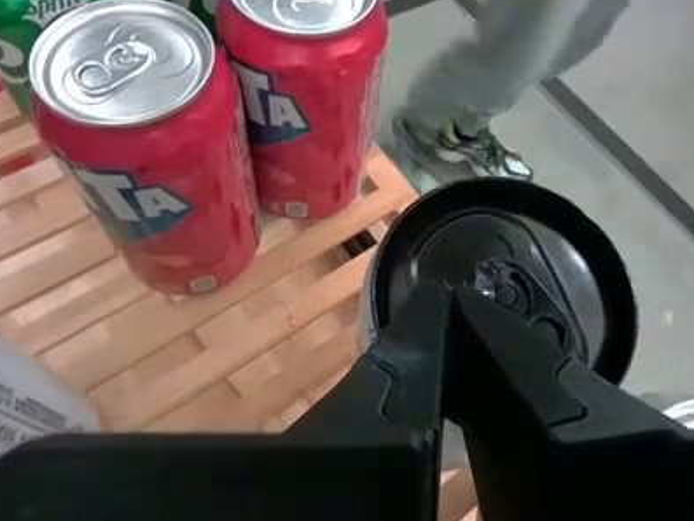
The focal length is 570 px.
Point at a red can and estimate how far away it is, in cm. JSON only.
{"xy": [133, 81], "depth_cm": 17.2}
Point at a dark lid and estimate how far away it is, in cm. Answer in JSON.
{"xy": [495, 235], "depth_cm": 13.2}
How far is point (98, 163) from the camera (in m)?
0.170
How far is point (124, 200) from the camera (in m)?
0.186
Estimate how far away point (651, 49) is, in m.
1.945
